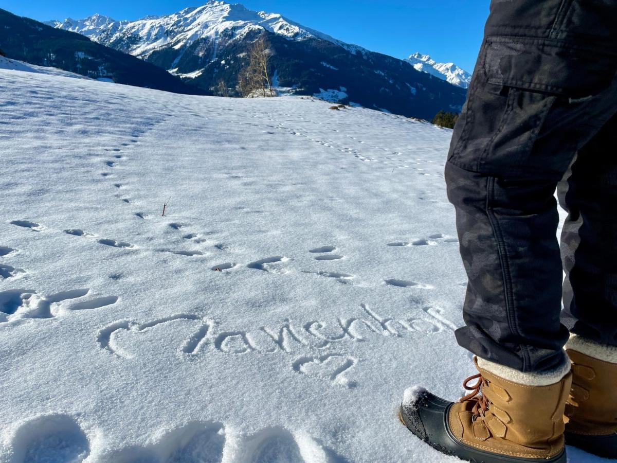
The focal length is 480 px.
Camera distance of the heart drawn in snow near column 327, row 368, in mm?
about 1077 millimeters
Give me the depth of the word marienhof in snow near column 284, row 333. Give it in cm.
about 119.8 centimeters
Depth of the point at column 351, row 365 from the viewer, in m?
about 1.095 meters
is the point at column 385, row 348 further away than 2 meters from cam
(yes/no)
no
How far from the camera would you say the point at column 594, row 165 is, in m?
about 0.849 meters
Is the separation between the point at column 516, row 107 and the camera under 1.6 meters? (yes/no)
yes
